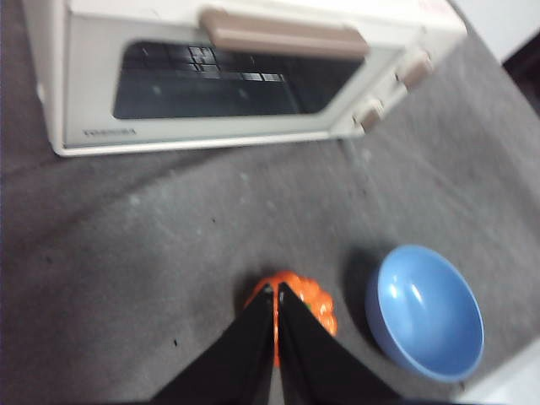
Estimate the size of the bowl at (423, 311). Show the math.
Physical size ≈ 13.8 cm
Edges: (373, 274), (481, 356)
Size in pixels = √((481 − 373)² + (356 − 274)²) = 136 px
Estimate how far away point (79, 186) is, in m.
0.35
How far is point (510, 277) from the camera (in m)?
0.57
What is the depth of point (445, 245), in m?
0.54
